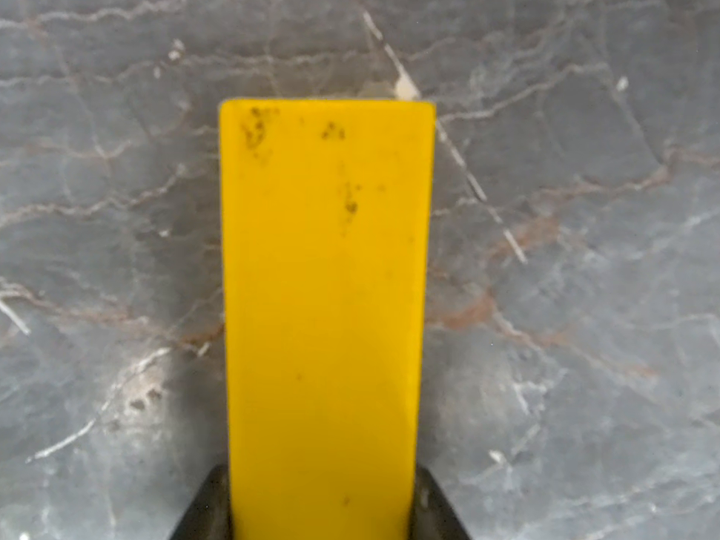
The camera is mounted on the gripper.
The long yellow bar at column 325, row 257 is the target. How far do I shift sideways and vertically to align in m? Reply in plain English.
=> That's 0.00 m to the left and 0.05 m up.
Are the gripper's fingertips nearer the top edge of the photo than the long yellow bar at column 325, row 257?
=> No.
